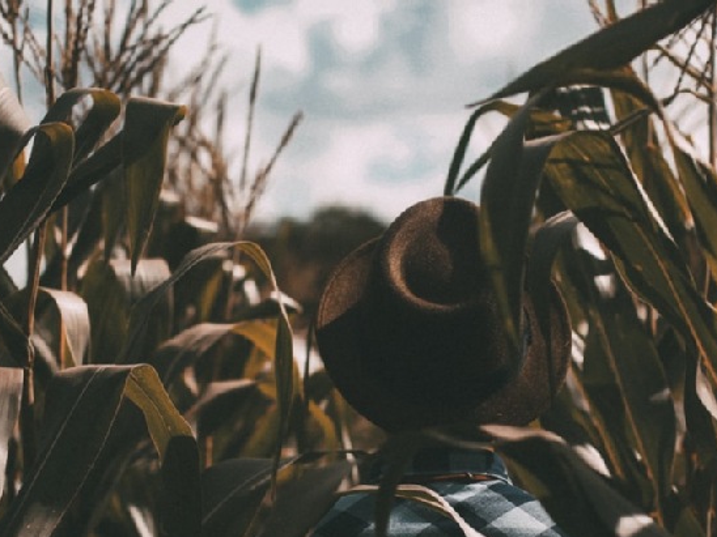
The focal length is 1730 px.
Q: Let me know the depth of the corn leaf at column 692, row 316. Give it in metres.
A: 1.837 metres
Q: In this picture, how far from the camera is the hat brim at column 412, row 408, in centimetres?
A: 204.4 centimetres
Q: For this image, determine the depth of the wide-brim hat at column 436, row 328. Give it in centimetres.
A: 199.6 centimetres
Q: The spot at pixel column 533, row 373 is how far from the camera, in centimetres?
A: 212.1 centimetres
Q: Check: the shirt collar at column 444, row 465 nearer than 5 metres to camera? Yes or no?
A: Yes
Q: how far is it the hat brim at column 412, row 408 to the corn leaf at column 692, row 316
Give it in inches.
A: 14.9 inches
